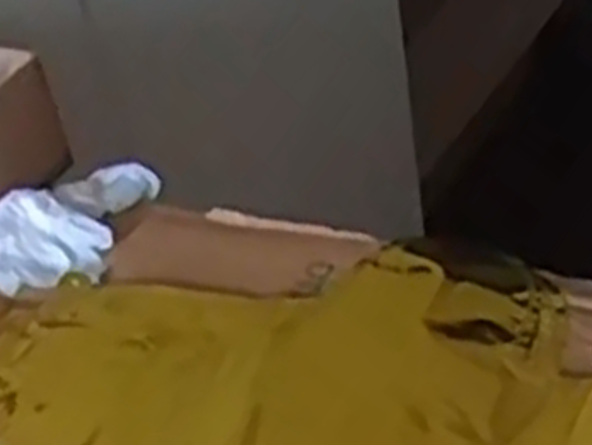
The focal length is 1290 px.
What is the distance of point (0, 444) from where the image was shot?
564 millimetres

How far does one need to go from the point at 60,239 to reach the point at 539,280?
0.798 feet

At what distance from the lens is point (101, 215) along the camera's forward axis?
2.260 ft

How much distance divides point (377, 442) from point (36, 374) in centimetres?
16.8

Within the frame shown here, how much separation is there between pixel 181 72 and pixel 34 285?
90.9 cm

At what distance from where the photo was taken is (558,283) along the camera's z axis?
23.97 inches

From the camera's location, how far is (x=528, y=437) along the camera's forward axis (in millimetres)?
515

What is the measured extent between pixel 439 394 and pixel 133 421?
13.1 centimetres

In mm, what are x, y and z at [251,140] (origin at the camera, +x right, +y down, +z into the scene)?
(-52, -97, 1561)

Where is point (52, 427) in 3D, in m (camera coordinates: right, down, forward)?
(-0.104, 0.088, 0.566)

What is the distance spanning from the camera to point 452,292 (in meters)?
0.596

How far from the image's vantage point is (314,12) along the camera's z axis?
4.848 ft

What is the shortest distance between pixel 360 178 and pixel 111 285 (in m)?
0.936

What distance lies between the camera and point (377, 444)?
51.0 cm

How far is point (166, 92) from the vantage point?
1551 millimetres

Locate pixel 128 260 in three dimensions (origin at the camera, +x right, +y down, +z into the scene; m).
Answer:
(-0.084, 0.019, 0.669)

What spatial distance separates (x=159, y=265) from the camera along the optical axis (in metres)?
0.665
